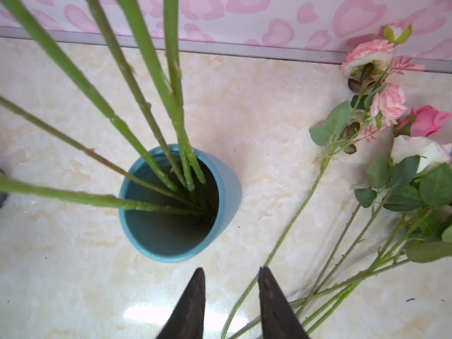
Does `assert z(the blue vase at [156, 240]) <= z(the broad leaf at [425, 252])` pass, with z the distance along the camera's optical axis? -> yes
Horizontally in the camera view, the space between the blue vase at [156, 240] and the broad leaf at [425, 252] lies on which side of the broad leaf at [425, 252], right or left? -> left
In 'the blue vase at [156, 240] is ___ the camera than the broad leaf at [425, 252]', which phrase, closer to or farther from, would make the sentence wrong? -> farther from
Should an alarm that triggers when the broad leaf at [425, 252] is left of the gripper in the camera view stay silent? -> yes
